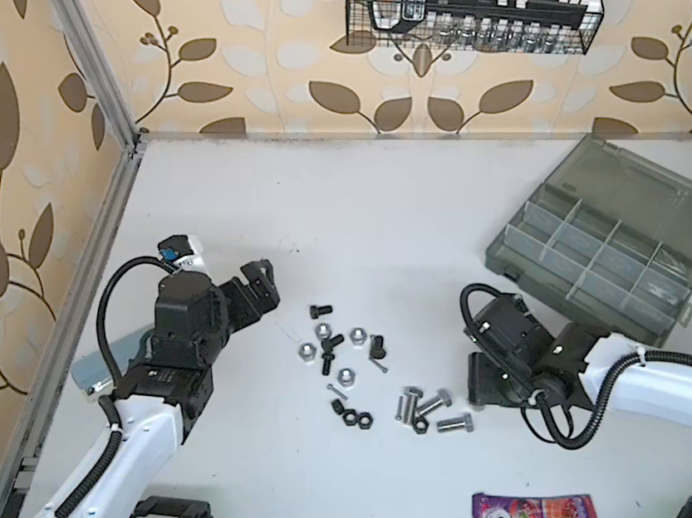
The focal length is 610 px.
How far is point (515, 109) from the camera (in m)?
1.22
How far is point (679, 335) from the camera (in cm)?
91.7
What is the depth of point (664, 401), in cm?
53.6
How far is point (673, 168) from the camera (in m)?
1.17
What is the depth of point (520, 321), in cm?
69.2
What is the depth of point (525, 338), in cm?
68.4
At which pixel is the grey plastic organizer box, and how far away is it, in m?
(615, 237), 1.059 m
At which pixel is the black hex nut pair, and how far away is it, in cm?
(350, 417), 87.5 cm
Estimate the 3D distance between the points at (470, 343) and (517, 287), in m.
0.32
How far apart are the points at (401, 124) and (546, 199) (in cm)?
33.1
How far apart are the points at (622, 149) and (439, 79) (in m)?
0.39
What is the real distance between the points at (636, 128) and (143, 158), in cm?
99.7
